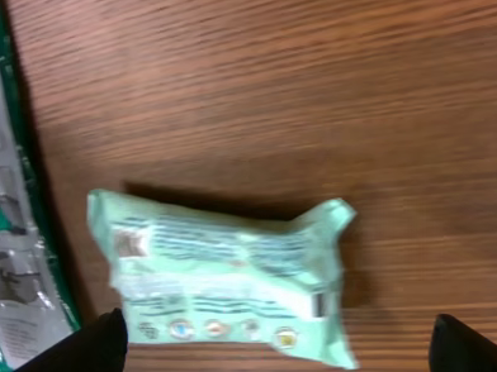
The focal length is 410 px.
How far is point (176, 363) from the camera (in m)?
0.25
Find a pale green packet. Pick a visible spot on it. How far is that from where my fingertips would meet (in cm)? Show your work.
Where the fingertips would meet: at (276, 334), depth ≈ 9.5 cm
Pale green packet: at (223, 277), depth ≈ 18.2 cm
Ahead = object depth - fingertip depth = 18.2 - 9.5 = 8.7 cm
Right of the fingertips ≈ -2.4 cm
Down from the fingertips ≈ 0.7 cm
Distance = √(ahead² + right² + down²) = √(8.7² + (-2.4)² + 0.7²) = 9.1 cm
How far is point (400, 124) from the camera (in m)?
0.17
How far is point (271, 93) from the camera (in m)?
0.17
